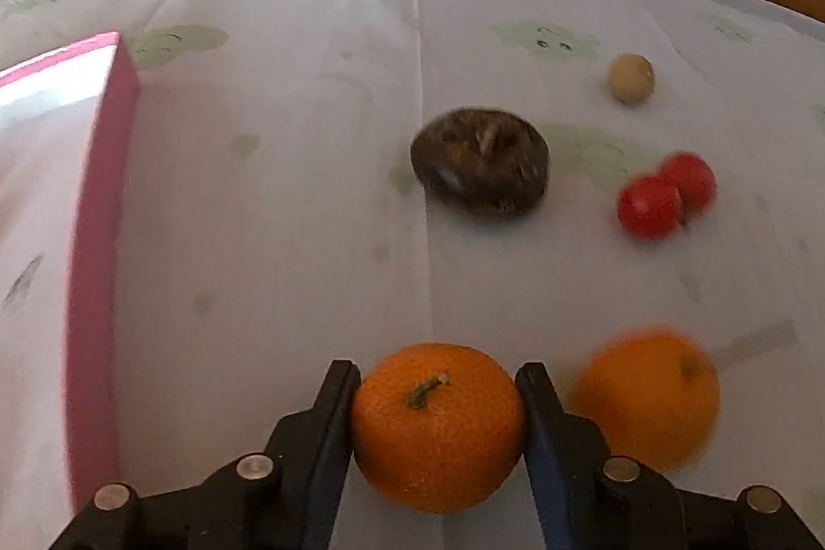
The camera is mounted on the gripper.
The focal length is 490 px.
Viewed in portrait after an anticlockwise quarter-turn, does the tan ball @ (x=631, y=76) lie toward the top or bottom?

top

To wedge a folded napkin into the gap between the dark brown fruit @ (x=480, y=159) and the tan ball, which side of the dark brown fruit @ (x=480, y=159) should it go against, from the camera's view: left or right?

right

If you read the image row by row starting at the bottom edge, which of the dark brown fruit @ (x=480, y=159) or the tan ball comes up first?

the dark brown fruit

If the tan ball were picked up and set down right beside the orange oval fruit @ (x=437, y=418), would it have moved mostly toward the camera or away from the camera?

toward the camera

